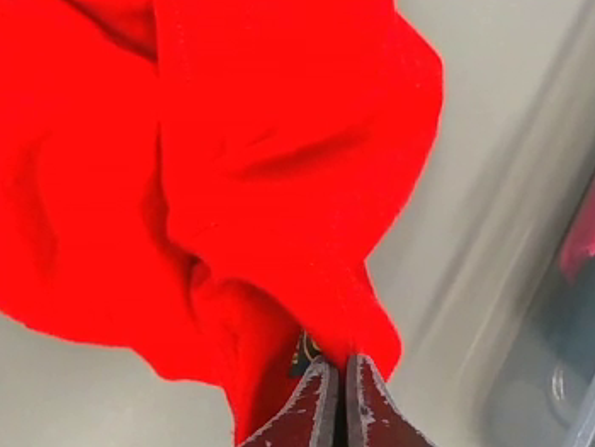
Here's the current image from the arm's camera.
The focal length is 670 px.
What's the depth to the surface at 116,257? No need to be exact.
8 in.
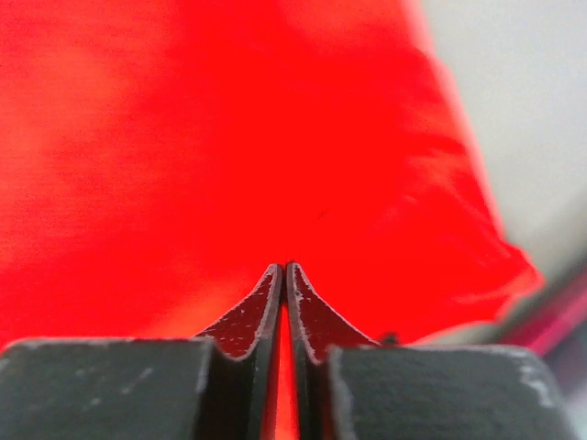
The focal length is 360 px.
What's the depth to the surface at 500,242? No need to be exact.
10 in.
